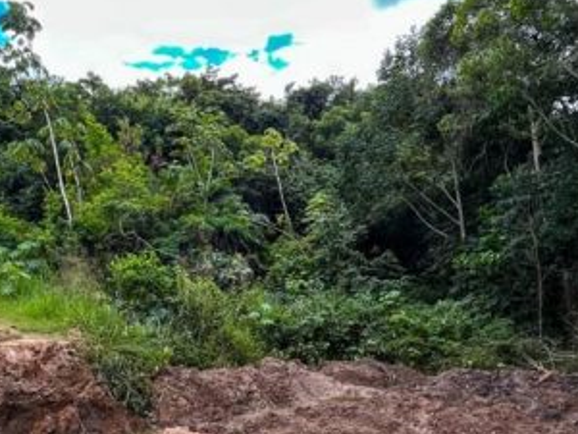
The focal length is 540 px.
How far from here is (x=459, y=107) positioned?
12068mm

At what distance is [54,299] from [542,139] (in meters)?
9.68

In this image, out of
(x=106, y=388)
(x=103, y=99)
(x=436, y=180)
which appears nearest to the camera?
(x=106, y=388)

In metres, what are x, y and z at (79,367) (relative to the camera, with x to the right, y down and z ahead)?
(-2.29, 1.64, 5.41)

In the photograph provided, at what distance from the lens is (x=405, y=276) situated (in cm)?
1364

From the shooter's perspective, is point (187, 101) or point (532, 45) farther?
point (187, 101)

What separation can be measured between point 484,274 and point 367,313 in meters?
3.57

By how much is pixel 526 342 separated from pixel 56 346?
25.4 feet

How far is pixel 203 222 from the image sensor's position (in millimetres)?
12302

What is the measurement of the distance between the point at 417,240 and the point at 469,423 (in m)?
9.65

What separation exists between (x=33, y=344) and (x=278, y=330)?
13.4 feet

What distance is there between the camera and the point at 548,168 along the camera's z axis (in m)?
11.4

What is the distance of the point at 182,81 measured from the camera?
70.7ft

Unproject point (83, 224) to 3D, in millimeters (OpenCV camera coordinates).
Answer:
(-4800, 229, 12038)

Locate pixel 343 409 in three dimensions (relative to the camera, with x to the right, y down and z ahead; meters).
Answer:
(0.56, 2.12, 5.72)

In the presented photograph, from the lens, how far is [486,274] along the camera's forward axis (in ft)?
38.7

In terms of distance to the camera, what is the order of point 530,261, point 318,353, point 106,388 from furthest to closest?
point 530,261, point 318,353, point 106,388

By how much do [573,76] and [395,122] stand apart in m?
4.36

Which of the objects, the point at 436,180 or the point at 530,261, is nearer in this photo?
the point at 530,261

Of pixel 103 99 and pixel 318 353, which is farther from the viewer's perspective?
pixel 103 99

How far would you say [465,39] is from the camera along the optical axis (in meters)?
10.8

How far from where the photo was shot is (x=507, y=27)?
9.41 metres

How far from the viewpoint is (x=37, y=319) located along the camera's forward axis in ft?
23.2
